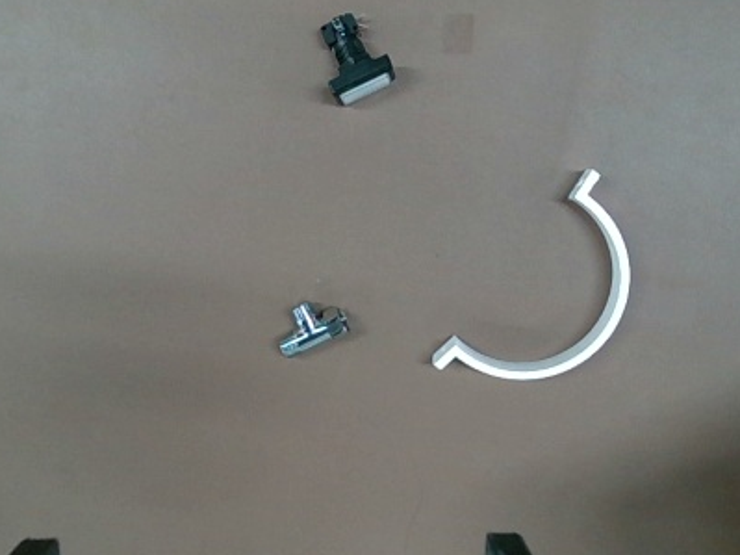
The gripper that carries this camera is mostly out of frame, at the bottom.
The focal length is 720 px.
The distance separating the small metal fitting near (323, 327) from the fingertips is 17in.
